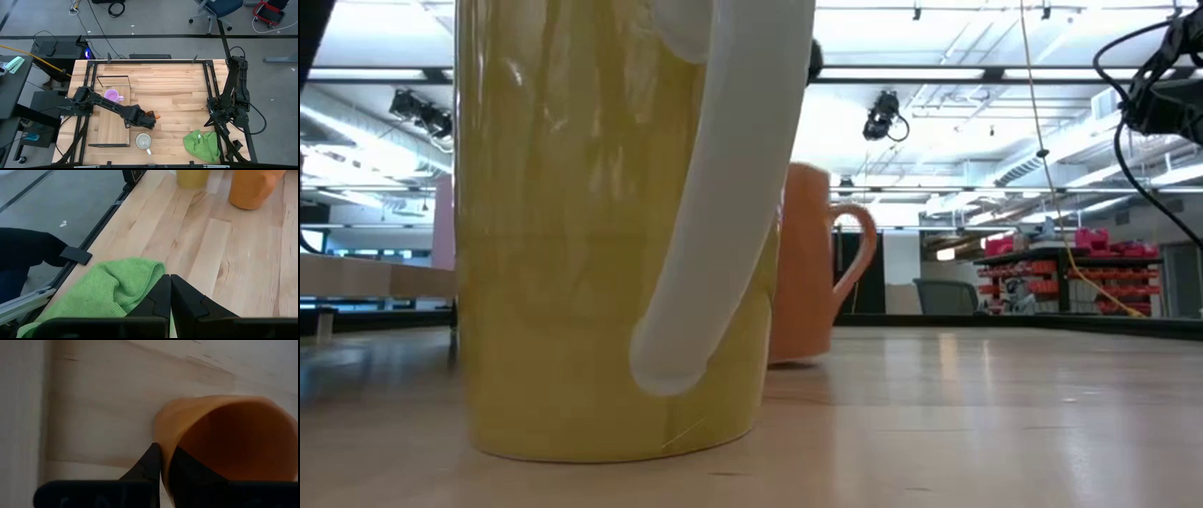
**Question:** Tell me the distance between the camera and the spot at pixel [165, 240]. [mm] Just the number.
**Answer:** 332

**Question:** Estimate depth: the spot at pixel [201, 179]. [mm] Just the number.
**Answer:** 389

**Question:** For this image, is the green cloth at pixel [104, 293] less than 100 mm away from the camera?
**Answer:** No

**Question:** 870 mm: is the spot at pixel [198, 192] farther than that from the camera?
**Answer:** No

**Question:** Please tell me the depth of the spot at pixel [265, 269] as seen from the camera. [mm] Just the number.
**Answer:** 278

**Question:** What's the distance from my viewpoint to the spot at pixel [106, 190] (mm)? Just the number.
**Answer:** 1719

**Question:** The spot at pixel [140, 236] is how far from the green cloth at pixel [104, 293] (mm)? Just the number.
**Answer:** 145

